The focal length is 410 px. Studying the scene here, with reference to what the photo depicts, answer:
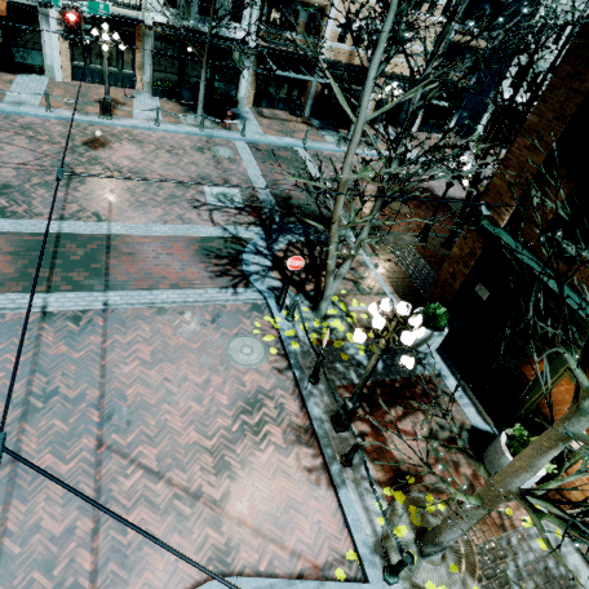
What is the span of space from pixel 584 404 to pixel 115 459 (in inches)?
293

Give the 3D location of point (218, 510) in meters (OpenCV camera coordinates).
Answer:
(-1.32, 3.79, 7.62)

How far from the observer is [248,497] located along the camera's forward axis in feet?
25.9

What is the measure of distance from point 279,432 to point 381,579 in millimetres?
3102

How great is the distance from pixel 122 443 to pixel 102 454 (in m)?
0.35

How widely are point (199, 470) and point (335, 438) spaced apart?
2.84 m

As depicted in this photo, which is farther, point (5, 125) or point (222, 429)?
point (5, 125)

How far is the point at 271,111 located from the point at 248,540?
2239cm

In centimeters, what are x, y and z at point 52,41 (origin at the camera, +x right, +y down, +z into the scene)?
(-1119, -1172, 1856)

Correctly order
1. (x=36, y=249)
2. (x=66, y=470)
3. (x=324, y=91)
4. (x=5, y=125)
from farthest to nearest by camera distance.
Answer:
1. (x=324, y=91)
2. (x=5, y=125)
3. (x=36, y=249)
4. (x=66, y=470)

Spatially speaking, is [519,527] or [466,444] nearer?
[519,527]

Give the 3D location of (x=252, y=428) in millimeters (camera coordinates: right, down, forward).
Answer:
(-870, 2772, 8920)

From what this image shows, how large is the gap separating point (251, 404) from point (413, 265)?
8.48m

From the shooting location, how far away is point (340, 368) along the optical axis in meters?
10.5

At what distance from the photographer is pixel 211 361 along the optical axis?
992cm

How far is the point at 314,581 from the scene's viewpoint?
7.04m

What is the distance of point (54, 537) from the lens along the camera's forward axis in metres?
6.79

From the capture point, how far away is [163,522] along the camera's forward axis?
729cm

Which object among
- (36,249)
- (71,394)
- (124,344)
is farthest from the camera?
(36,249)

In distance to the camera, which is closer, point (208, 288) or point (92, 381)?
point (92, 381)

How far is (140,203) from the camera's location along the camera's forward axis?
45.8 ft

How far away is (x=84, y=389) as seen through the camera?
867cm

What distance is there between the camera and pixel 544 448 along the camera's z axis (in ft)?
17.0
